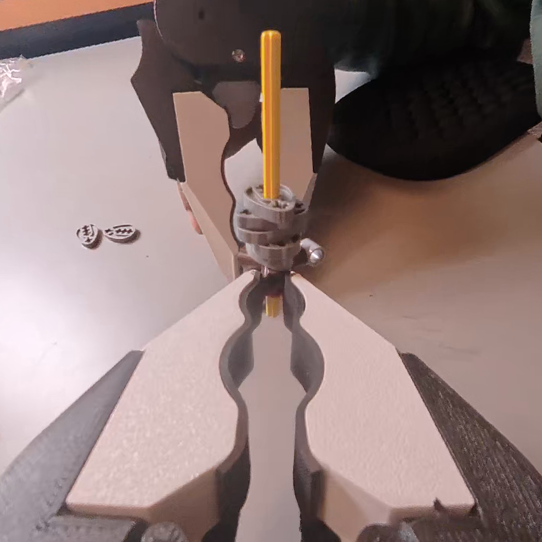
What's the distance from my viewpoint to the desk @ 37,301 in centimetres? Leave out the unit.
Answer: 25.4
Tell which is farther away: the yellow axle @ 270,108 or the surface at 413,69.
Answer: surface at 413,69
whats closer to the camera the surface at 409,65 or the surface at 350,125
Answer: surface at 350,125
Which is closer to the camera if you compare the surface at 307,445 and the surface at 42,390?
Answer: surface at 307,445
